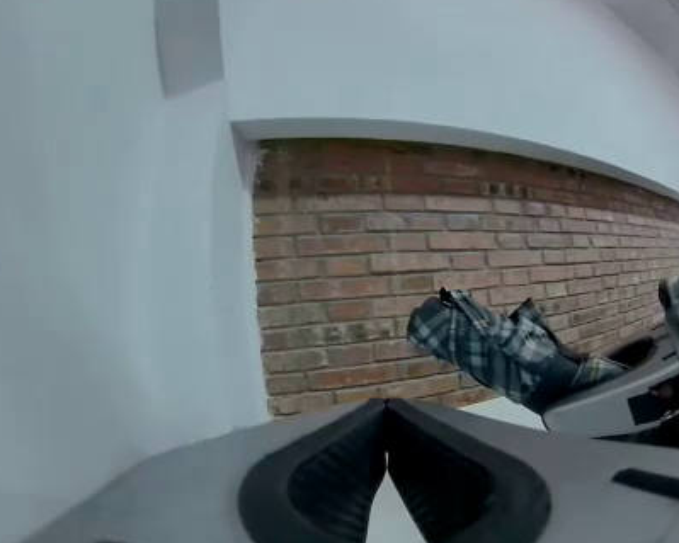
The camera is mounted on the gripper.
Range to pixel (174, 286) (cm)? No need to be exact. Say it as you would aloud.
forty-five centimetres
Range to pixel (225, 157) (cm)? No need to be exact. Say it as you would aloud.
fifty-three centimetres
Range to pixel (616, 186) (cm)? No need to be exact. Say it as you would aloud.
seventy-six centimetres
Range to pixel (365, 191) (cm)? No need to be exact. Say it as you would aloud.
sixty-nine centimetres
Range to pixel (203, 339) (cm)? No need to be exact. Say it as you would aloud.
forty-five centimetres
